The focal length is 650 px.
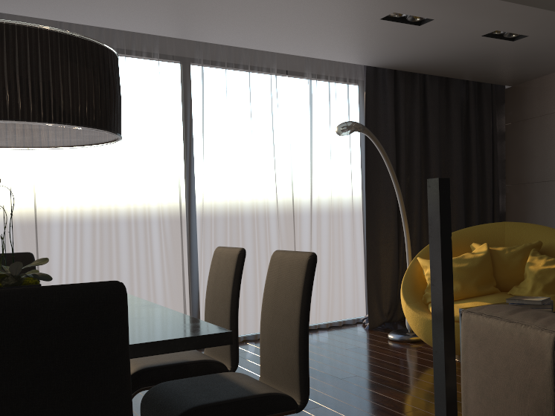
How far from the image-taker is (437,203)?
124 inches

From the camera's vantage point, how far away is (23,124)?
225 cm

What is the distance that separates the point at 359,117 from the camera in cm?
669

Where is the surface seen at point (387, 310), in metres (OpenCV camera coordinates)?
(1.06, 0.99, 6.26)

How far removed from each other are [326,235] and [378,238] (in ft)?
1.67

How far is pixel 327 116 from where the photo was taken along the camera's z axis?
6.43 m

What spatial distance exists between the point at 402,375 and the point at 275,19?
2636 millimetres

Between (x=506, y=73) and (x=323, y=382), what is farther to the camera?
(x=506, y=73)

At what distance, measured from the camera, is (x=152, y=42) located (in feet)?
18.4

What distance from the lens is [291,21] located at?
475 centimetres

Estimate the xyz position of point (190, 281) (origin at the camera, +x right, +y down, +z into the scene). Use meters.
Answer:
(-0.73, 0.63, 5.74)

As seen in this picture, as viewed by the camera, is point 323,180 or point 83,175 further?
point 323,180

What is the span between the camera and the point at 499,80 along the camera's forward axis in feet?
22.2

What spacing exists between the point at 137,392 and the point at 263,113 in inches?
147

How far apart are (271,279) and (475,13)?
9.41 ft

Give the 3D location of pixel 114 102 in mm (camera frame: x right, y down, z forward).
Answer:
(-568, -373, 2465)

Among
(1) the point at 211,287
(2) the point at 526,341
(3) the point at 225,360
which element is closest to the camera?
(2) the point at 526,341

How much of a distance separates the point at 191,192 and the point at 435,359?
10.3ft

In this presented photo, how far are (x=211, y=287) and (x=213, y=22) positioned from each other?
230cm

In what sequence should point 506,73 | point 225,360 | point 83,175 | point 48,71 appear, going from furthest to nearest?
point 506,73 > point 83,175 > point 225,360 > point 48,71

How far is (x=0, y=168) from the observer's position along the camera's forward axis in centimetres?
501

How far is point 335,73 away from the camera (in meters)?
6.52
